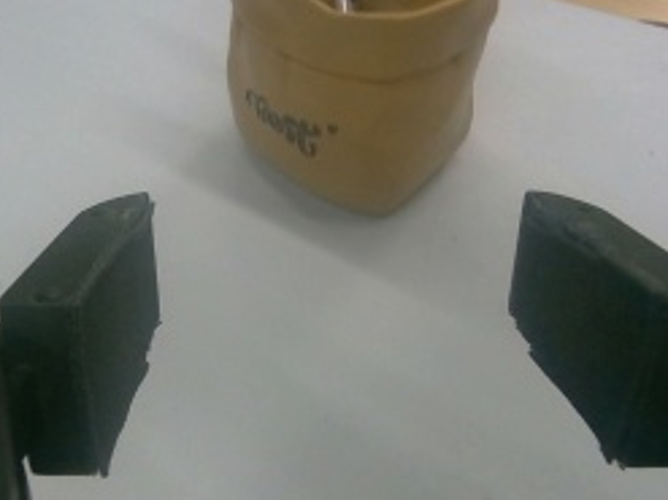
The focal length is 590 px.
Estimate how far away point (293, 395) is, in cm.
16.4
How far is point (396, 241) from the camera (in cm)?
19.6
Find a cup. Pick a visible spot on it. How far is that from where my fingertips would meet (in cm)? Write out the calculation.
Where the fingertips would meet: pixel (340, 271), depth ~ 11.2 cm
Cup: pixel (358, 77), depth ~ 15.7 cm
Ahead = object depth - fingertip depth = 15.7 - 11.2 = 4.5 cm
Right of the fingertips ~ 0.8 cm
Down from the fingertips ~ -4.9 cm
Total distance = sqrt(ahead**2 + right**2 + down**2) = sqrt(4.5**2 + 0.8**2 + (-4.9)**2) = 6.7 cm
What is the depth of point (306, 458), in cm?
15.4
